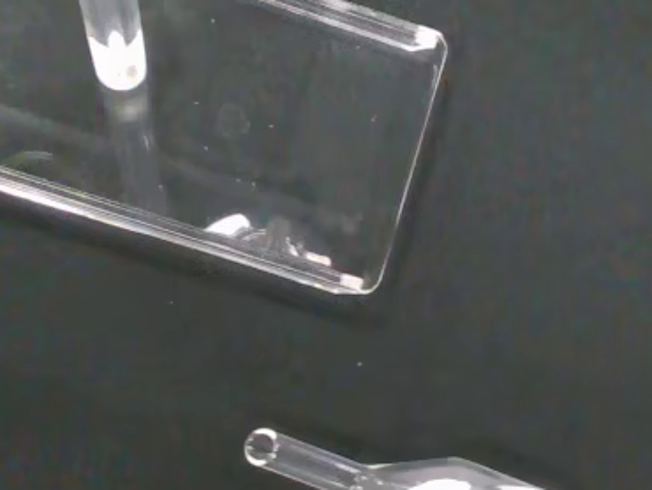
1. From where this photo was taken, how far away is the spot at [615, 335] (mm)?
About 351 mm
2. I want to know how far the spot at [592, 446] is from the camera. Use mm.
About 339 mm
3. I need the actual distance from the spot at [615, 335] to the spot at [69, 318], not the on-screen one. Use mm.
About 175 mm
